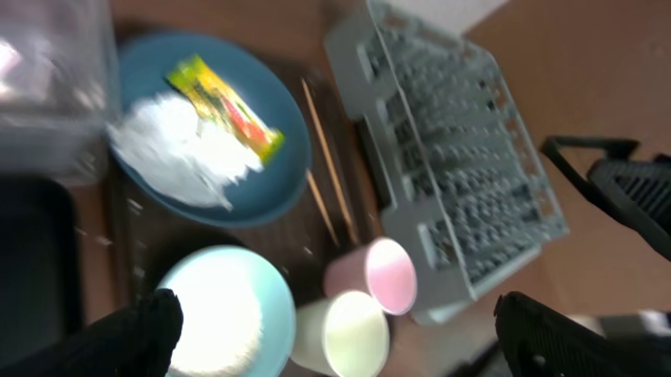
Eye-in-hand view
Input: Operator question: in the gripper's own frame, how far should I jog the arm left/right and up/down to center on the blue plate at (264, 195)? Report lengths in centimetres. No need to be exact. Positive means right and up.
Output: [-8, -10]
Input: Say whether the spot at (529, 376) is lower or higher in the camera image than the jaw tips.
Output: lower
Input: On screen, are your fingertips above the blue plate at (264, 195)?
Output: no
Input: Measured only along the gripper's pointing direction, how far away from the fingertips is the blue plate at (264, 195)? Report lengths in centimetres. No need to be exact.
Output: 26
